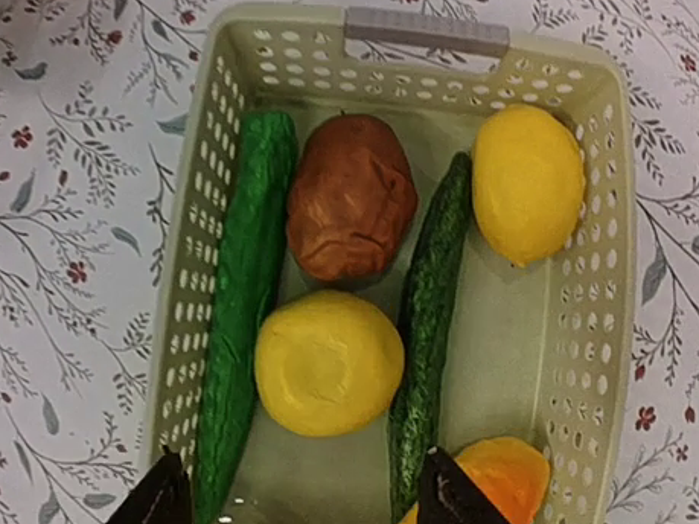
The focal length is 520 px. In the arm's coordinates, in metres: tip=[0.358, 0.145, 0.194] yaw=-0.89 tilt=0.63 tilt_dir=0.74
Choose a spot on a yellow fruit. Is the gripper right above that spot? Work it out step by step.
Yellow fruit: at (328, 352)
Where the gripper would land: (314, 380)
Error right in the image ≈ 0.007 m
Error up in the image ≈ 0.012 m
Image right, in the arm's axes = (cos(yaw), sin(yaw)) = (cos(-0.89), sin(-0.89)) = (0.629, -0.777)
Image up, in the arm's axes = (-sin(yaw), cos(yaw)) = (0.777, 0.629)
Move = error right × image right + error up × image up = 0.007 × (0.629, -0.777) + 0.012 × (0.777, 0.629) = (0.014, 0.002) m
Target = tip + move = (0.358, 0.145) + (0.014, 0.002) = (0.372, 0.147) m
Length of the move = √(0.014² + 0.002²) = 0.014 m
Lined up (within 0.02 m)? 0.014 < 0.02, so yes
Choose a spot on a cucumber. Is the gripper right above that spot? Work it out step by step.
Cucumber: at (253, 235)
Where the gripper would land: (314, 380)
Error right in the image ≈ -0.029 m
Error up in the image ≈ 0.071 m
Image right, in the arm's axes = (cos(yaw), sin(yaw)) = (cos(-0.89), sin(-0.89)) = (0.629, -0.777)
Image up, in the arm's axes = (-sin(yaw), cos(yaw)) = (0.777, 0.629)
Move = error right × image right + error up × image up = -0.029 × (0.629, -0.777) + 0.071 × (0.777, 0.629) = (0.037, 0.067) m
Target = tip + move = (0.358, 0.145) + (0.037, 0.067) = (0.395, 0.212) m
Length of the move = √(0.037² + 0.067²) = 0.077 m
Lined up (within 0.02 m)? 0.077 ≥ 0.02, so no
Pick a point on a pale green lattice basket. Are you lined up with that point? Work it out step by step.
Pale green lattice basket: at (541, 332)
Where the gripper would land: (314, 380)
Error right in the image ≈ 0.132 m
Error up in the image ≈ 0.010 m
Image right, in the arm's axes = (cos(yaw), sin(yaw)) = (cos(-0.89), sin(-0.89)) = (0.629, -0.777)
Image up, in the arm's axes = (-sin(yaw), cos(yaw)) = (0.777, 0.629)
Move = error right × image right + error up × image up = 0.132 × (0.629, -0.777) + 0.010 × (0.777, 0.629) = (0.091, -0.096) m
Target = tip + move = (0.358, 0.145) + (0.091, -0.096) = (0.449, 0.049) m
Length of the move = √(0.091² + (-0.096)²) = 0.132 m
Lined up (within 0.02 m)? 0.132 ≥ 0.02, so no
